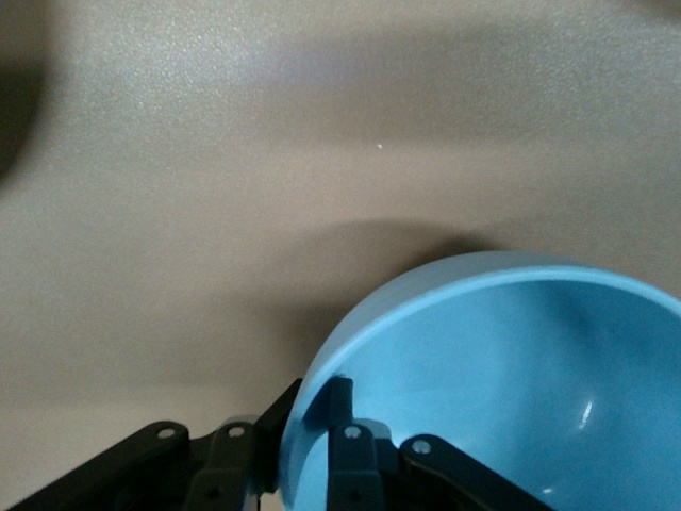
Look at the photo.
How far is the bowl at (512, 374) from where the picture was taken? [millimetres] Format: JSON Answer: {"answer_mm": 168}
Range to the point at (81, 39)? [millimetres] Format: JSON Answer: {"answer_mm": 130}
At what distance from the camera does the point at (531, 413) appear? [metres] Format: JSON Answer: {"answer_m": 0.169}
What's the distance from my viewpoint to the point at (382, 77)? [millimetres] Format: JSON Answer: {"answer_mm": 131}
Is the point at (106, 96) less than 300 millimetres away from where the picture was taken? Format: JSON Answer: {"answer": true}
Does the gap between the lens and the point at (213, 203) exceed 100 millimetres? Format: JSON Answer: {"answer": true}
